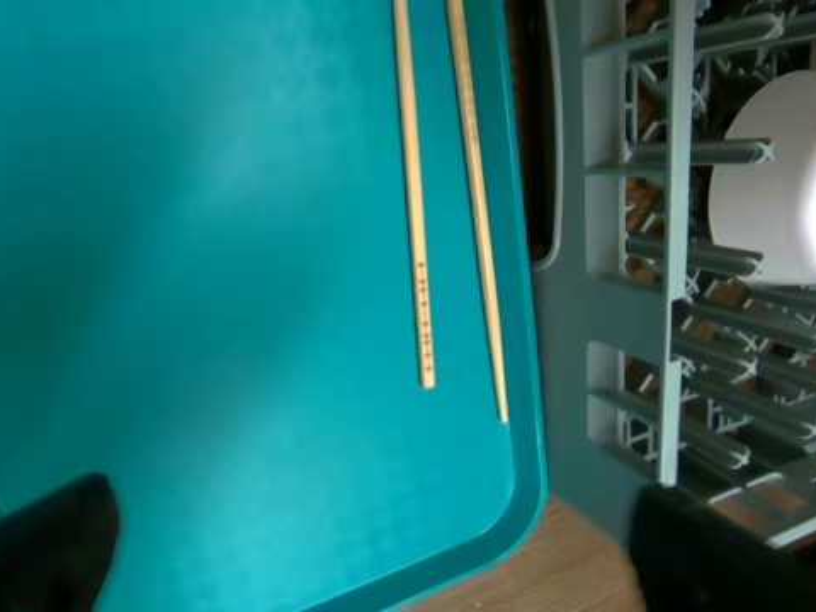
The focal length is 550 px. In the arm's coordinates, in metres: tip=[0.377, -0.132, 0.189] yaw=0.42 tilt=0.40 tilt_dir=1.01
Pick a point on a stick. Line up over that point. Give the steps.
Stick: at (459, 34)
Spot straight below the gripper: (243, 288)
Error right in the picture ≈ 0.107 m
Error up in the picture ≈ 0.123 m
Picture right, in the arm's axes = (cos(yaw), sin(yaw)) = (cos(0.42), sin(0.42)) = (0.913, 0.408)
Picture up, in the arm's axes = (-sin(yaw), cos(yaw)) = (-0.408, 0.913)
Move = error right × picture right + error up × picture up = 0.107 × (0.913, 0.408) + 0.123 × (-0.408, 0.913) = (0.048, 0.156) m
Goal = tip + move = (0.377, -0.132) + (0.048, 0.156) = (0.425, 0.024) m
Length of the move = √(0.048² + 0.156²) = 0.163 m
Lined up to begin with (within 0.02 m)? 0.163 ≥ 0.02, so no
